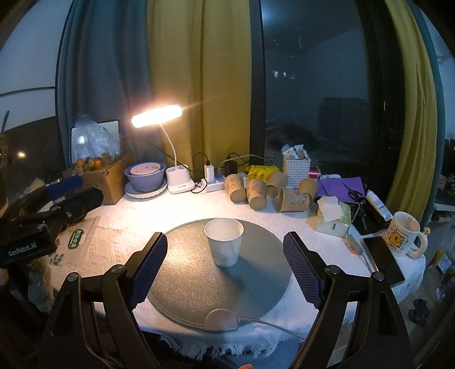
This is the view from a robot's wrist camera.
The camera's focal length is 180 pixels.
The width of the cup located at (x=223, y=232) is 60 mm.
